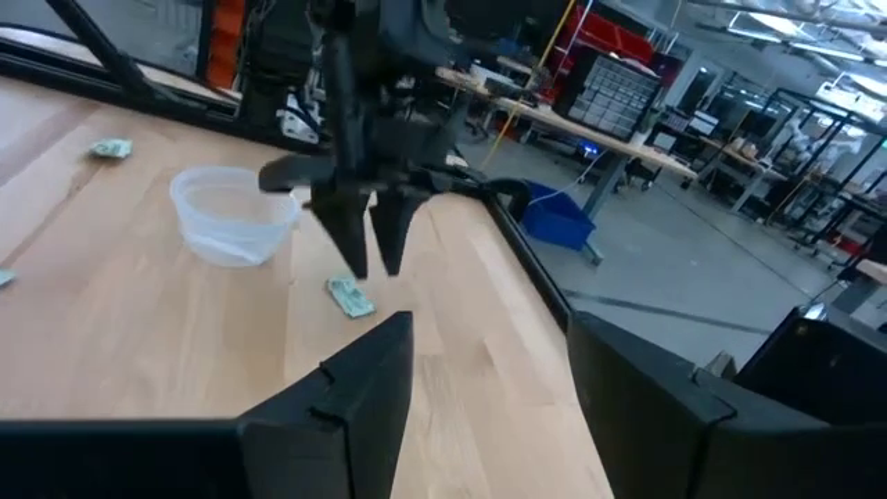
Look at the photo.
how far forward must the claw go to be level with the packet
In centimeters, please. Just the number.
28.5
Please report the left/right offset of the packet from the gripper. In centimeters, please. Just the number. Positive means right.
-10.1
